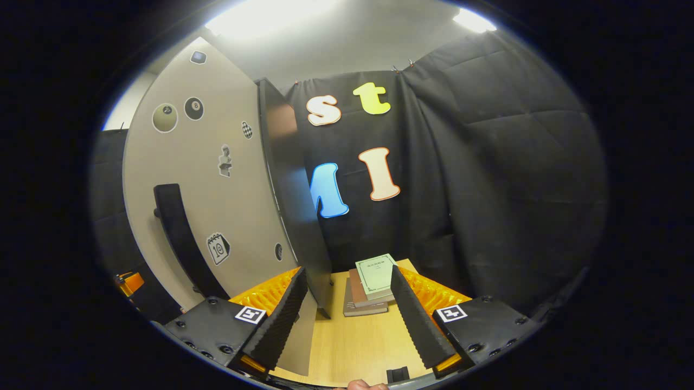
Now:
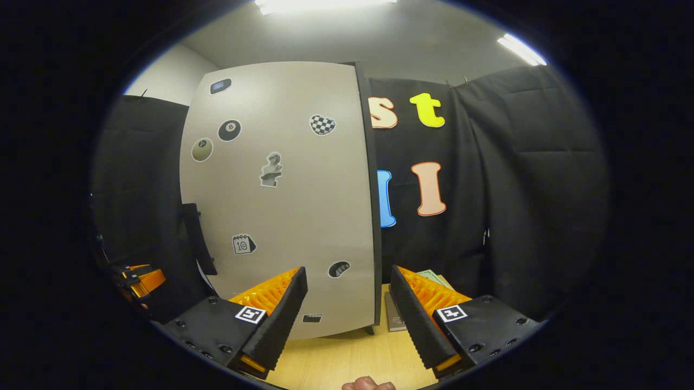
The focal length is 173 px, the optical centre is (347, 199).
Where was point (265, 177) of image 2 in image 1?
moved
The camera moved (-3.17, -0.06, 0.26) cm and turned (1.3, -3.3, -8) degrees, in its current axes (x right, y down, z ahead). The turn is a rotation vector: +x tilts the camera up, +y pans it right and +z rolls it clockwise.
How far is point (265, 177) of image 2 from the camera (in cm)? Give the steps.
Same point in image 1: it moved, so can't triangulate
Estimated depth ≈ 24.4 cm
